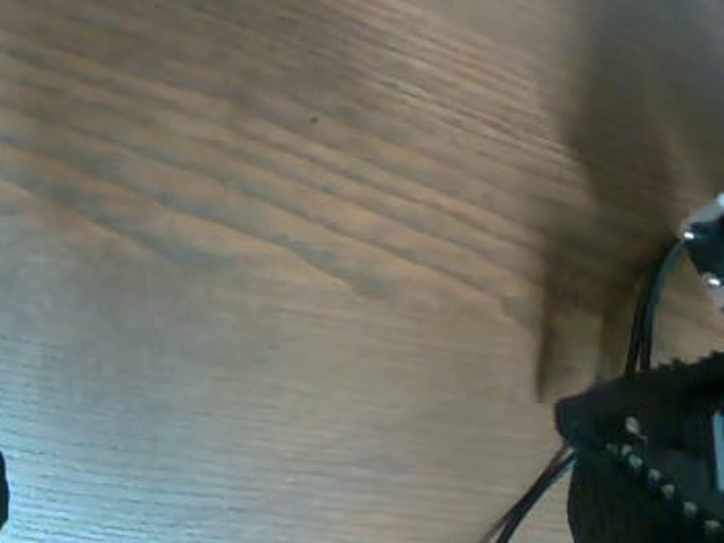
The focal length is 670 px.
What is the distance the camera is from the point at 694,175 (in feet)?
1.273

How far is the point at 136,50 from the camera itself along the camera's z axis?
25.5cm

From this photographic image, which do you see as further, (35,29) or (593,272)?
(593,272)

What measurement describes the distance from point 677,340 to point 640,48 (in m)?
0.159

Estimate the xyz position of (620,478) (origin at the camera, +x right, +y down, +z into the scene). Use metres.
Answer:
(0.036, 0.029, 0.099)

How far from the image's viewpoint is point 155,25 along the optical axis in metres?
0.257

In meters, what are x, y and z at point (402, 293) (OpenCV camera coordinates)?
(0.017, 0.010, 0.310)

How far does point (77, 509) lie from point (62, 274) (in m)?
0.091

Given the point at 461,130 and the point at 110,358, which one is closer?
the point at 110,358

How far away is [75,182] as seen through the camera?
24.6 cm

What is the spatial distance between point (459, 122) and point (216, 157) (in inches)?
4.70

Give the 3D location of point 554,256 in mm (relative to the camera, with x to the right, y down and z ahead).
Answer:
(95, -8, 347)

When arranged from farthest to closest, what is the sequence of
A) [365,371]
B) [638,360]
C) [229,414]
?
[638,360] > [365,371] > [229,414]

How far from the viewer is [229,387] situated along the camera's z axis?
0.275m

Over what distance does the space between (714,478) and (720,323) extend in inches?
7.47

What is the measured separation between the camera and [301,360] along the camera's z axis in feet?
0.950

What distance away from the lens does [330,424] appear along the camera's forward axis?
11.67 inches

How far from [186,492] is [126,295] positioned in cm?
8.4

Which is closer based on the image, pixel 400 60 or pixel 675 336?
pixel 400 60

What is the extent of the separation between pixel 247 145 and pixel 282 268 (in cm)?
5.4

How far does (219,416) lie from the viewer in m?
0.274

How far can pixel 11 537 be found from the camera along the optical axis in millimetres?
240

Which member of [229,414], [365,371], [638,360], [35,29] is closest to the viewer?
[35,29]
